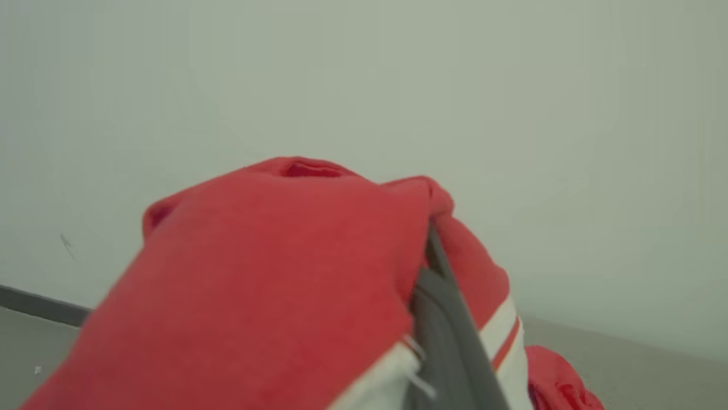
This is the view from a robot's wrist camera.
sensor-to-pixel column 451, row 31 distance (metres)	0.520
pixel column 252, row 21 camera range (metres)	0.540
pixel column 528, row 269 distance to camera (metres)	0.651
lens-to-pixel column 152, row 60 distance (metres)	0.570
